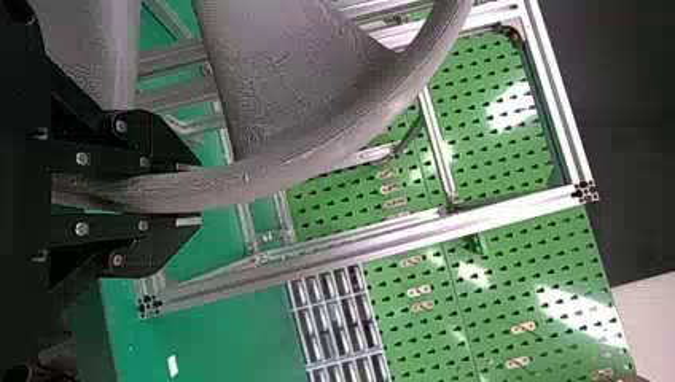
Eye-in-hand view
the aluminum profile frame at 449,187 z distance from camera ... 69.8 cm
